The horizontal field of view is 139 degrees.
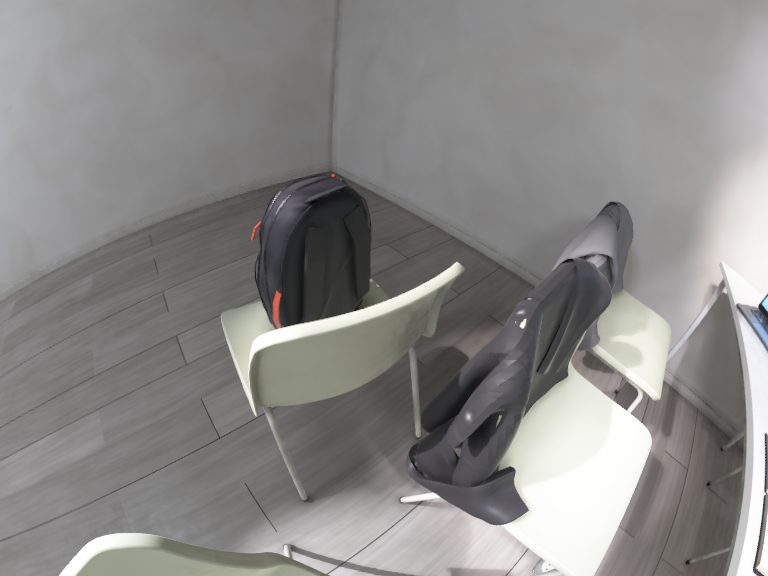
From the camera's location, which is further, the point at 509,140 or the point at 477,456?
the point at 509,140

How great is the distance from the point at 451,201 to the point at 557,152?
79.2cm

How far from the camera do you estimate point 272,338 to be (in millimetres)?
350

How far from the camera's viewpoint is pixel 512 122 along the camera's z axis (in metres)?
1.417

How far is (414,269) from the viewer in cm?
173.2

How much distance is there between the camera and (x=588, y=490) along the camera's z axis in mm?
468

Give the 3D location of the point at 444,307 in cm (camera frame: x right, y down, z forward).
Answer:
(29.4, 9.5, 151.6)

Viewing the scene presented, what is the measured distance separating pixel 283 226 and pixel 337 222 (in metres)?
0.104

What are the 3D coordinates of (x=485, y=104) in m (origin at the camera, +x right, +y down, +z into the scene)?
(0.561, -1.013, 1.482)

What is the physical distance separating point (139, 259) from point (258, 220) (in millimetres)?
871

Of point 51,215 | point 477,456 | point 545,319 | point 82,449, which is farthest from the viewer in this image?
point 51,215

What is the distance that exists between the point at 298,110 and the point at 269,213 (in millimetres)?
2246

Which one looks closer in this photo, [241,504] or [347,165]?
[241,504]

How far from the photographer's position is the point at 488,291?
64.58 inches

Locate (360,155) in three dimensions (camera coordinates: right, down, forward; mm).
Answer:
(-195, -1099, 2460)

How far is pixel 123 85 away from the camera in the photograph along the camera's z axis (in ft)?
4.067

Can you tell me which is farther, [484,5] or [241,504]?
[484,5]

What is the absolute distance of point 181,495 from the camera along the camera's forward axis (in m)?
0.715

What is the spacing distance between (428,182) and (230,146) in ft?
5.017

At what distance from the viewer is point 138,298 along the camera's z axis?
53.15 inches

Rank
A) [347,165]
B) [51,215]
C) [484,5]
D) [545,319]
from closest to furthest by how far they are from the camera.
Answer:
1. [545,319]
2. [484,5]
3. [51,215]
4. [347,165]

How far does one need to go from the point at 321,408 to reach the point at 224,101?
216.3cm

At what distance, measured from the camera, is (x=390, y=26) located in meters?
1.648
